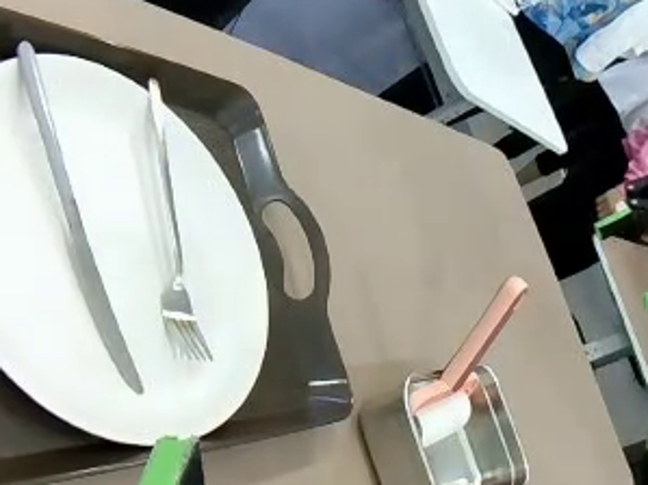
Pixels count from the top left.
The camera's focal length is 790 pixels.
Prompt: Please compare pixel x=328, y=286 and pixel x=133, y=118 and say which is nearer to the camera. Answer in JSON.
Response: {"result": "pixel x=133, y=118"}

Prompt: I'd like the distance from the camera to pixel x=620, y=295. Answer in cm. Answer in JSON.
Response: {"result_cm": 205.8}

Prompt: In this photo, does pixel x=334, y=42 lie less than 700 centimetres from the point the shot was taken from? Answer in JSON.
Response: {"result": true}

Prompt: Is pixel x=109, y=189 set back farther from the camera than pixel x=623, y=315? Answer in JSON.
Response: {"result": false}

Prompt: I'm wondering how far pixel x=334, y=42 is from pixel x=620, y=295. Answer in cm. Answer in JSON.
Response: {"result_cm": 145.7}

Prompt: What's the distance to pixel x=144, y=96 from the camera position? Answer in cm. Answer in JSON.
Response: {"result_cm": 54.3}

